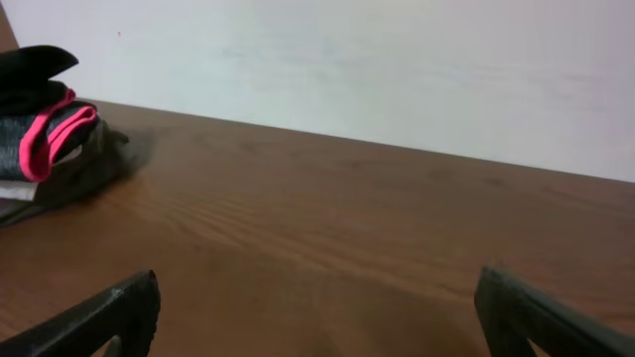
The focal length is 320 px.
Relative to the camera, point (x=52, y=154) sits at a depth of 0.37 metres.
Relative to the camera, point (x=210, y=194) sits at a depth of 0.45 metres.
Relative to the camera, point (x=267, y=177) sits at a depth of 0.49 metres.
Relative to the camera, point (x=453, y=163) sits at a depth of 0.56 metres.
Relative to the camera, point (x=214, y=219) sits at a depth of 0.40 metres.
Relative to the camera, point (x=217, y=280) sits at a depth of 0.32 metres.
